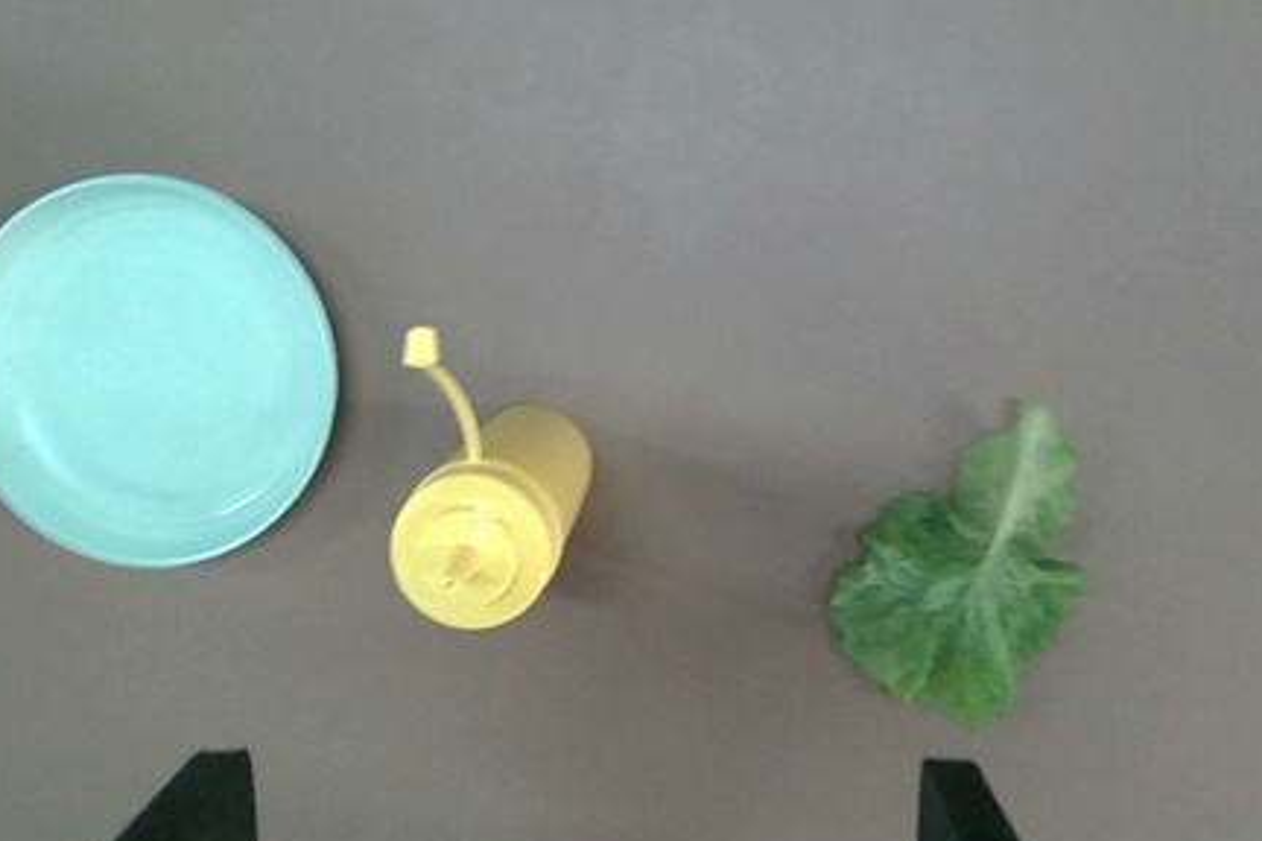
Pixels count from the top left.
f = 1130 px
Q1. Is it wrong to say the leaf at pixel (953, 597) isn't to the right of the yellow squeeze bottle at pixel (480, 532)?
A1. yes

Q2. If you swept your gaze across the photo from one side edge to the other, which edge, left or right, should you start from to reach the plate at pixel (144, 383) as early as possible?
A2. left

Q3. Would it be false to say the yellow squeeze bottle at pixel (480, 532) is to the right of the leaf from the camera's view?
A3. yes

